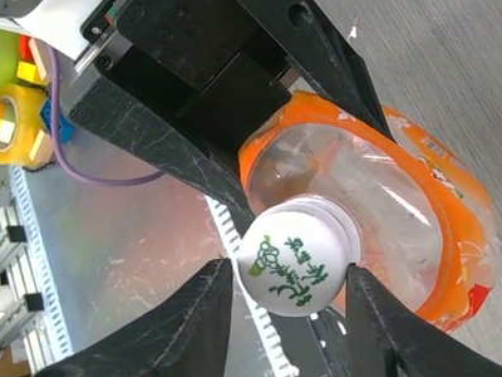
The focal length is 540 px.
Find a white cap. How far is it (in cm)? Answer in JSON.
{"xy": [299, 251], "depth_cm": 14.3}
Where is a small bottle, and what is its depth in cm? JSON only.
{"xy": [365, 201], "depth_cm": 19.0}
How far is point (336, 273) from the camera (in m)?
0.144
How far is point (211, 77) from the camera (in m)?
0.230
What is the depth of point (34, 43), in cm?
80.2
